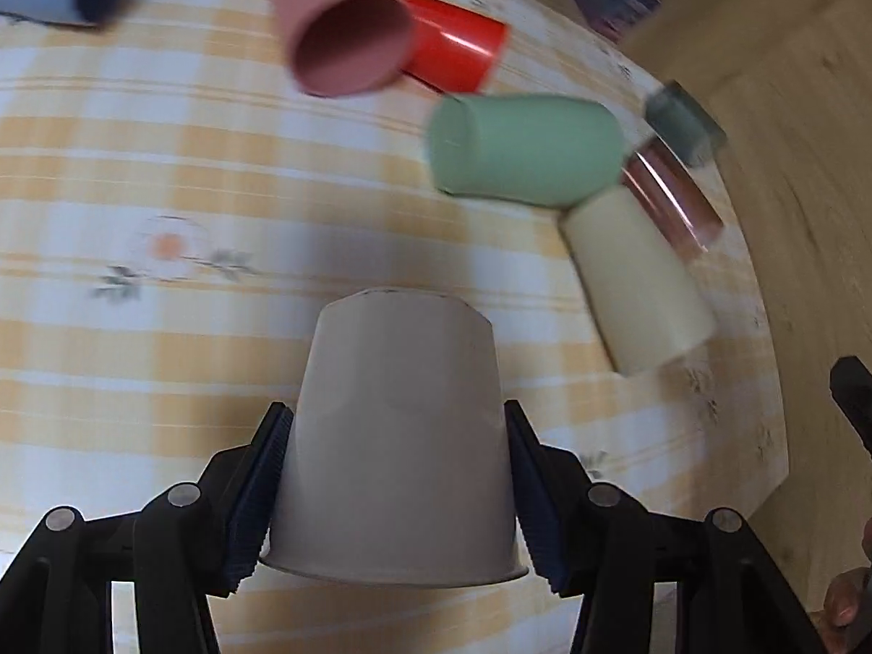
* **the beige cup seen at (x=397, y=474) - width:** 4.8 cm.
